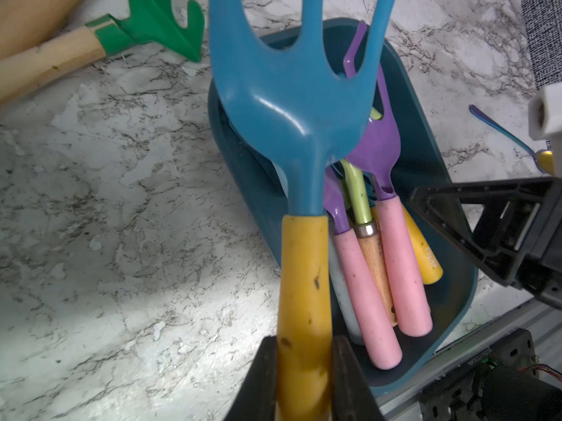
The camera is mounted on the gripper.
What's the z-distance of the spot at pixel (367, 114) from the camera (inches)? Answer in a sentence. The photo places the spot at pixel (367, 114) at a depth of 4.2 inches.
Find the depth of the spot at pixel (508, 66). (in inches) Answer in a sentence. Measured from the camera, the spot at pixel (508, 66) is 13.1 inches away.
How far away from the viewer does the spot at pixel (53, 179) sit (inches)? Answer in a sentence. The z-distance from the camera to the spot at pixel (53, 179) is 6.7 inches.
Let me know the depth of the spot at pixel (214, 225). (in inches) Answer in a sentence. By my estimate, the spot at pixel (214, 225) is 7.7 inches from the camera.
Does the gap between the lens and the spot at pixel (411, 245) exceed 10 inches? No
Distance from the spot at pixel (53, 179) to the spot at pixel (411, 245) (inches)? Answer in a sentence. The spot at pixel (53, 179) lies at a distance from the spot at pixel (411, 245) of about 10.0 inches.
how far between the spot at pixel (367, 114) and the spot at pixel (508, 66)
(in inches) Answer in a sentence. The vector from the spot at pixel (367, 114) to the spot at pixel (508, 66) has a length of 16.3 inches.
